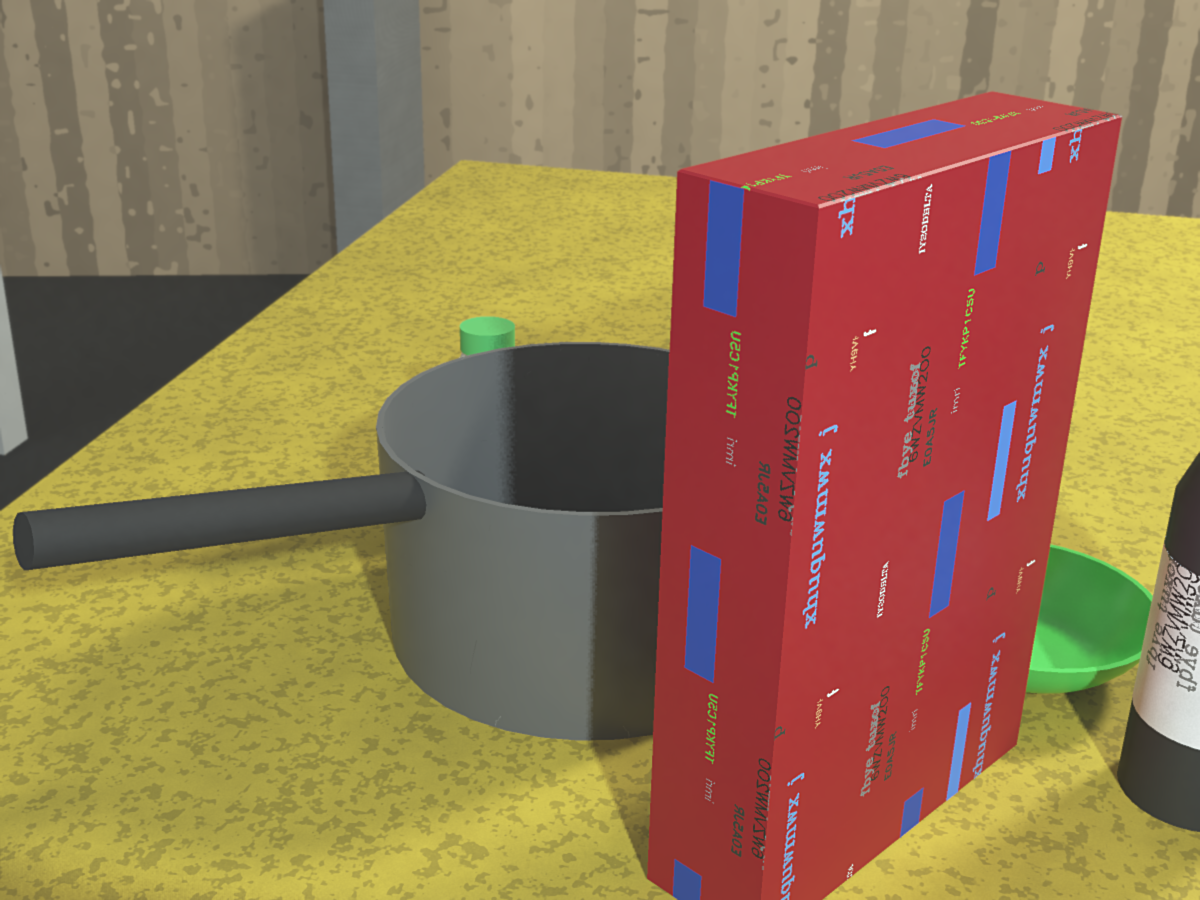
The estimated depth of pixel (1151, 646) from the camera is 613 mm.
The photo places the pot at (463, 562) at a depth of 645 mm.
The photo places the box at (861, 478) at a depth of 498 mm.
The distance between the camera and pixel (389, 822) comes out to 615 mm.
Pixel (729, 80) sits 3593 mm from the camera.
